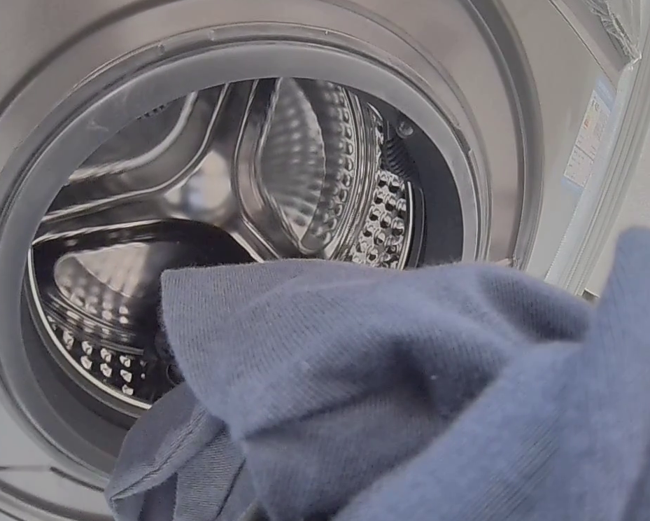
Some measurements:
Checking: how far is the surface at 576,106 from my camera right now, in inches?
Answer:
I'd say 9.5 inches.
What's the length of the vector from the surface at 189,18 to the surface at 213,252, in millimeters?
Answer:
Roughly 384 millimeters in a straight line.
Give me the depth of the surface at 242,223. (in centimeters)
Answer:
Somewhere near 47.6 centimeters.
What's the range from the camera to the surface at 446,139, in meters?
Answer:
Approximately 0.198 meters.
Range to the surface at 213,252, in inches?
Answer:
It's roughly 18.9 inches from the lens.
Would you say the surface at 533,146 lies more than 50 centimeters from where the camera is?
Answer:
No.
